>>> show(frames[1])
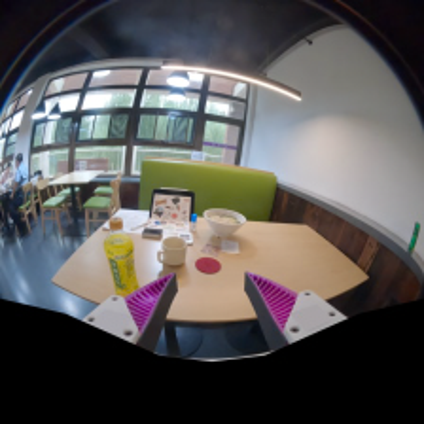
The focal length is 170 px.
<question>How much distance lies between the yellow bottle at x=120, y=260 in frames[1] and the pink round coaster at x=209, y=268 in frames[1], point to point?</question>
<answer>It's about 0.323 meters.</answer>
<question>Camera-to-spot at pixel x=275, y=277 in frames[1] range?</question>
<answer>I'd estimate 0.528 meters.</answer>
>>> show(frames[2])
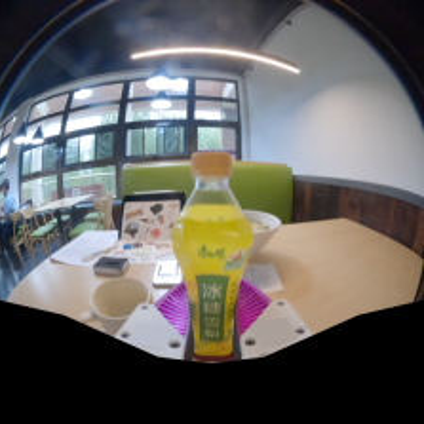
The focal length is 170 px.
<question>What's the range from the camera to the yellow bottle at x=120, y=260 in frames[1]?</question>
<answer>0.302 meters, roughly.</answer>
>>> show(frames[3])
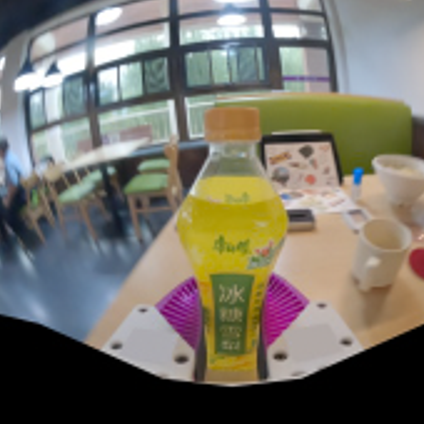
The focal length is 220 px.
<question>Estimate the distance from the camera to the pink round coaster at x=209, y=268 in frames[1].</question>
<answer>Roughly 0.550 meters from the viewpoint.</answer>
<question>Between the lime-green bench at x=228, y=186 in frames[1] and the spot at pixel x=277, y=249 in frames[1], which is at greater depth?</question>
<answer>The lime-green bench at x=228, y=186 in frames[1] is the more distant one.</answer>
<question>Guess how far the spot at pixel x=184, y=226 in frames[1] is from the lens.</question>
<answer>Approximately 0.845 meters.</answer>
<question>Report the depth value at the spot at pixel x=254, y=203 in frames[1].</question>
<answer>Depth: 1.638 meters.</answer>
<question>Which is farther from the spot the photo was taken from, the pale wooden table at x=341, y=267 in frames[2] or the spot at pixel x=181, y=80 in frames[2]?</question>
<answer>The spot at pixel x=181, y=80 in frames[2] lies farther out.</answer>
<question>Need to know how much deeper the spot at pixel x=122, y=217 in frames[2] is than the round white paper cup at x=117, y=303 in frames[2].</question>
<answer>Just about 0.357 meters.</answer>
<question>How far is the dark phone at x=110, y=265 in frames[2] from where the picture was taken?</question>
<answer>Close to 0.322 meters.</answer>
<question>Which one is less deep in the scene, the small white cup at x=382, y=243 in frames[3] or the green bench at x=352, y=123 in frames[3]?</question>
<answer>The small white cup is closer.</answer>
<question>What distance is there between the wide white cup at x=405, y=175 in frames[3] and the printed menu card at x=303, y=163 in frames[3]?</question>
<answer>Approximately 0.314 meters.</answer>
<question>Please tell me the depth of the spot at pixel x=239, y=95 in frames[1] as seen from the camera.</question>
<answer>Around 2.988 meters.</answer>
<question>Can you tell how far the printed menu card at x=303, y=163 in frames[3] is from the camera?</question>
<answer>Depth: 0.588 meters.</answer>
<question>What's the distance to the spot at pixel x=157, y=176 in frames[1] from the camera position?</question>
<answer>Estimated at 1.406 meters.</answer>
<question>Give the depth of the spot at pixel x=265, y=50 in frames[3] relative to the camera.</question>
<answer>2.373 meters.</answer>
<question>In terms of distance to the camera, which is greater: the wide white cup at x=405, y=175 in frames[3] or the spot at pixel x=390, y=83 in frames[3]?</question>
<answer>The spot at pixel x=390, y=83 in frames[3] is the farther one.</answer>
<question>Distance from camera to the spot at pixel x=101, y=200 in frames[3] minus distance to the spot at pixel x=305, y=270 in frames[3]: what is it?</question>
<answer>The gap is 1.805 meters.</answer>
